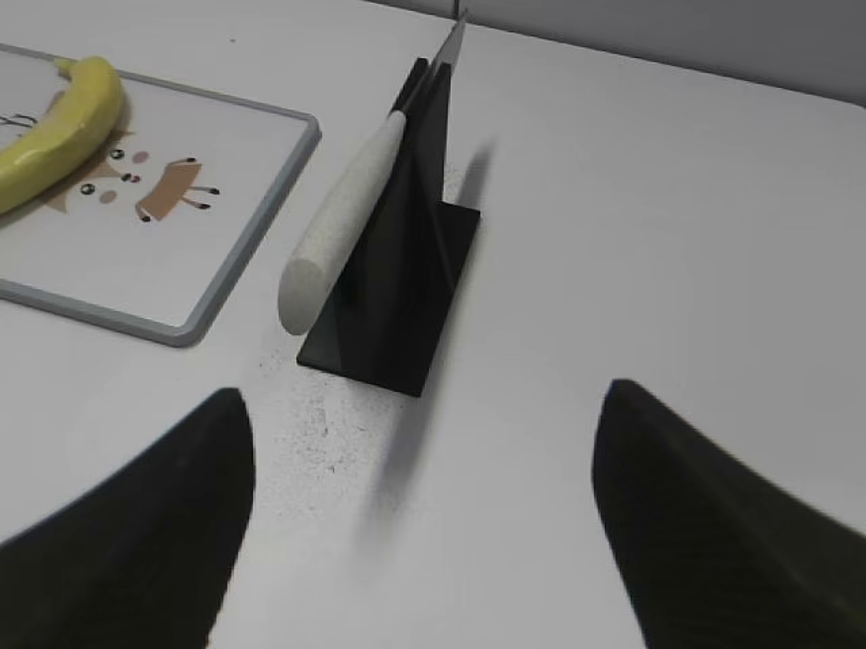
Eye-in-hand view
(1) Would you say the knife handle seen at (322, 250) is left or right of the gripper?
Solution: It's left for the knife handle seen at (322, 250).
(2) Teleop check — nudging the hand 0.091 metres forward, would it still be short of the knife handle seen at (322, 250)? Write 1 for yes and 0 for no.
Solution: 1
